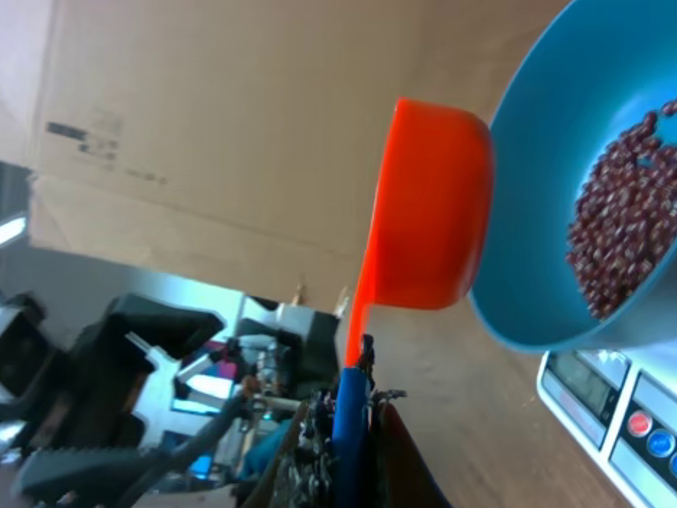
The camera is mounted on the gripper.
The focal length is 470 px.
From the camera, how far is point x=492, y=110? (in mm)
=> around 539mm
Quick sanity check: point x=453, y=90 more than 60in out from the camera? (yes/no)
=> no
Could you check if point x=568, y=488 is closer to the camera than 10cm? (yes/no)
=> no
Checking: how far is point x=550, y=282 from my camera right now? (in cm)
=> around 25.6cm
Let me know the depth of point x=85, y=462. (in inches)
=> around 10.1in
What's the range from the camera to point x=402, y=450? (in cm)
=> around 7.1cm
